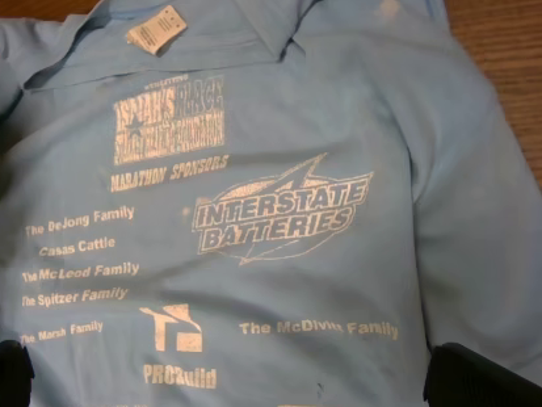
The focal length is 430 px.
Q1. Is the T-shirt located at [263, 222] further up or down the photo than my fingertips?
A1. up

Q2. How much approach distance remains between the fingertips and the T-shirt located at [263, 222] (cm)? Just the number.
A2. 16.1

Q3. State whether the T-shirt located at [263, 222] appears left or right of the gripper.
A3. right

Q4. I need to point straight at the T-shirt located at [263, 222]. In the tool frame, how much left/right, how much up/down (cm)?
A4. right 2.0 / down 4.5

